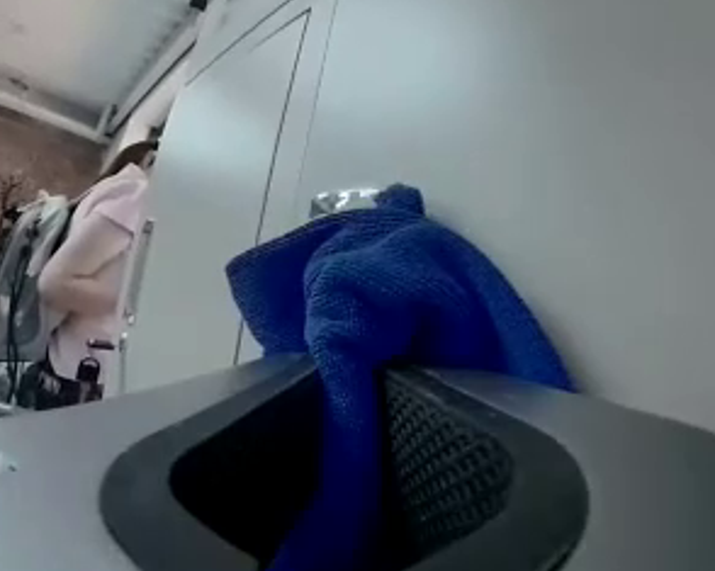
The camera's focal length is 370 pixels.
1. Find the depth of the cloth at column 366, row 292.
106 mm
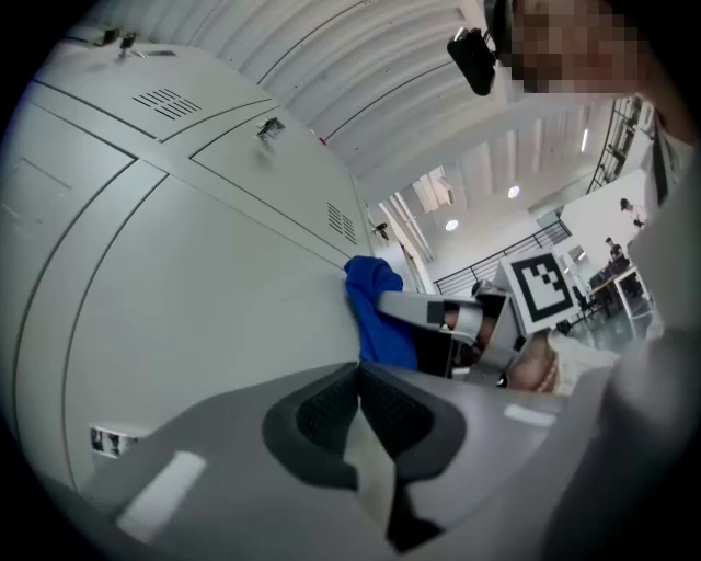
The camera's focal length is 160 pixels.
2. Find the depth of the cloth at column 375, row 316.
167 mm
